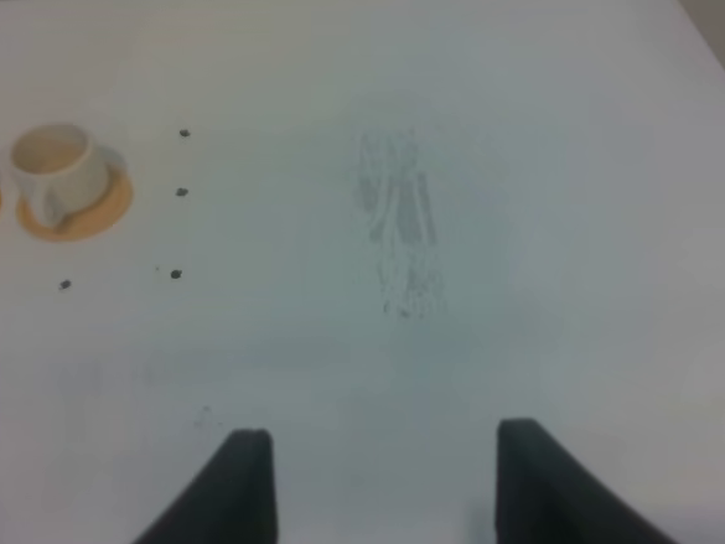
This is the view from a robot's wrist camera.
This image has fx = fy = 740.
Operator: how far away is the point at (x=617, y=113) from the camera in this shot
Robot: 54 centimetres
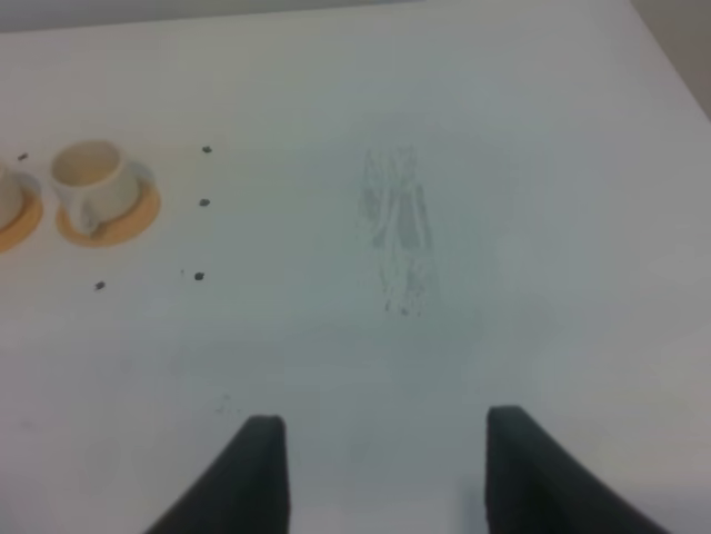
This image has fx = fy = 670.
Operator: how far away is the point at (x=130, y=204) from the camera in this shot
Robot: 49 centimetres
